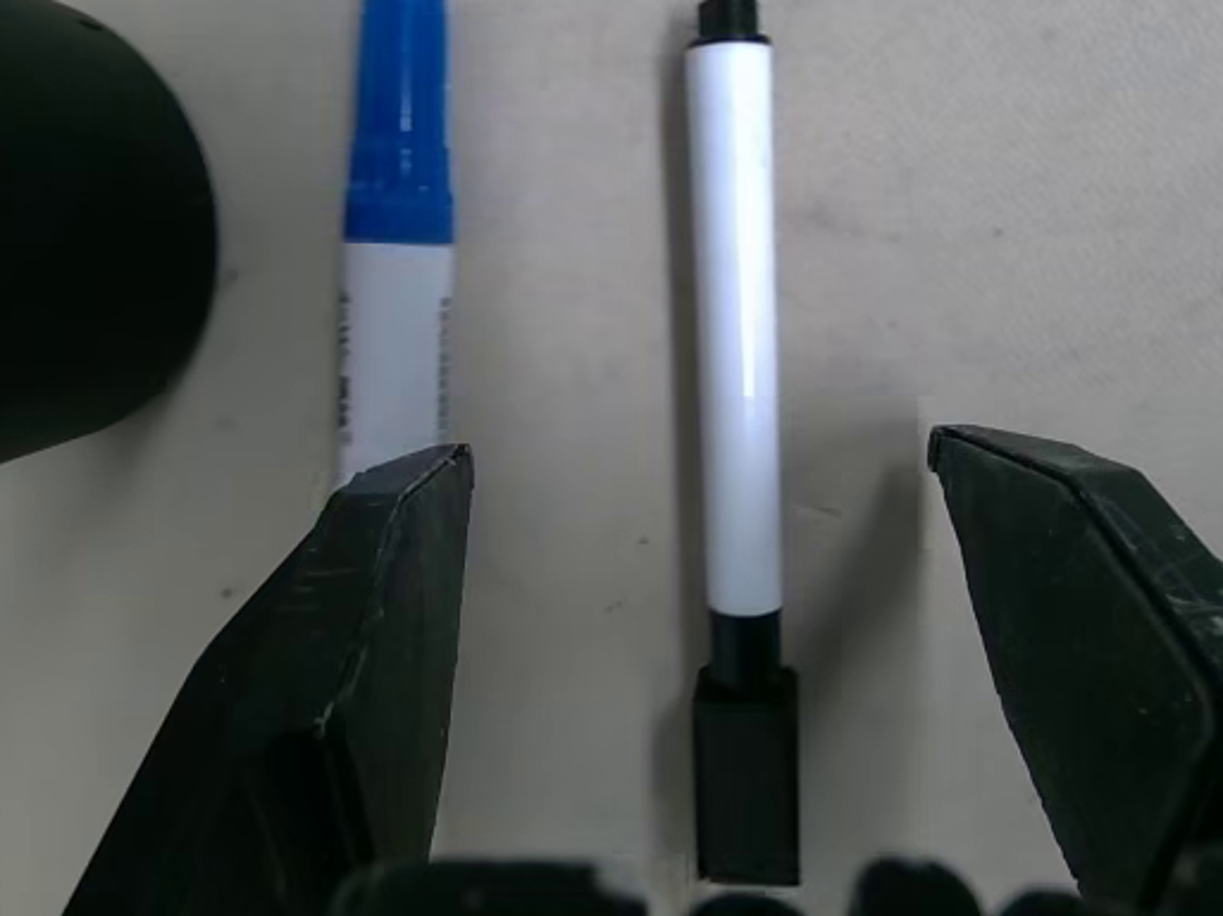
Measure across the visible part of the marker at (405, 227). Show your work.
True size ≈ 1.2 cm
Edge pixels: (345, 225), (452, 229)
Apparent size = √((452 − 345)² + (229 − 225)²) = 107 px
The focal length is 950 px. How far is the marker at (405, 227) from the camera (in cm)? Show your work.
Distance from the camera = focal length × true size ÷ apparent size = 950 × 1.2 ÷ 107 = 10.7 cm
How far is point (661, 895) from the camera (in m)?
0.12
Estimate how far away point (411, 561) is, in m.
0.08
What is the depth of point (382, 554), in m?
0.07
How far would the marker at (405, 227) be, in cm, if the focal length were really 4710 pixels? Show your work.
Distance from the camera = focal length × true size ÷ apparent size = 4710 × 1.2 ÷ 107 = 52.8 cm
